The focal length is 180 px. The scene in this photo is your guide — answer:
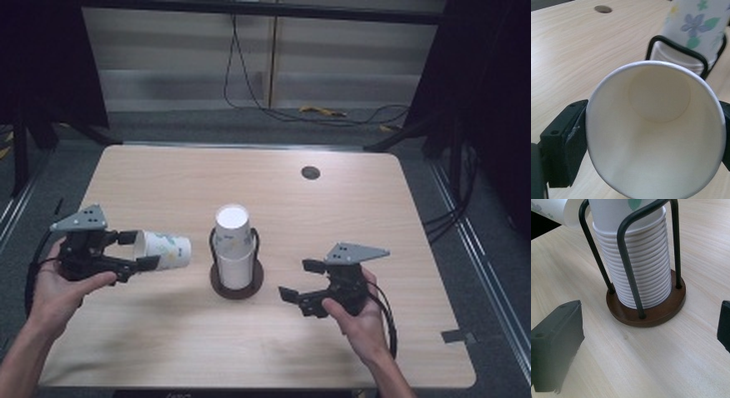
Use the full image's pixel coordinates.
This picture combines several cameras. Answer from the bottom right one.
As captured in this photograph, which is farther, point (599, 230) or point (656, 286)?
point (656, 286)

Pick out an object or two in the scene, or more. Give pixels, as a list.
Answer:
- wire holder (647,302)

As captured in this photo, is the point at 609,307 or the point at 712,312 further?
the point at 609,307

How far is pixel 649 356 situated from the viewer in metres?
0.191

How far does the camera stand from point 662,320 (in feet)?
0.686

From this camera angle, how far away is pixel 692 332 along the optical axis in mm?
199

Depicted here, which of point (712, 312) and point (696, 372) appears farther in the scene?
point (712, 312)

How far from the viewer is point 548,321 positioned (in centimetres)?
7.6

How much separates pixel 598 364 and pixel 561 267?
0.223 meters

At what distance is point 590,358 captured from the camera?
0.673ft

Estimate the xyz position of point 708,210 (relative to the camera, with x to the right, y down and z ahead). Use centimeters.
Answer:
(16.5, -18.6, 37.5)

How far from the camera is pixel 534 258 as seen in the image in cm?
39.6

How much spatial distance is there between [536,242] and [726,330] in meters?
0.483

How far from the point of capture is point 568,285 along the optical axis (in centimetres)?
30.5

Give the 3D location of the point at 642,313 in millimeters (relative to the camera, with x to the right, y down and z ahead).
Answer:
(14, 17, 204)

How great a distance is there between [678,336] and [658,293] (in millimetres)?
53

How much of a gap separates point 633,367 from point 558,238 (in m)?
0.375

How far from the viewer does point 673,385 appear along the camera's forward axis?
167 mm
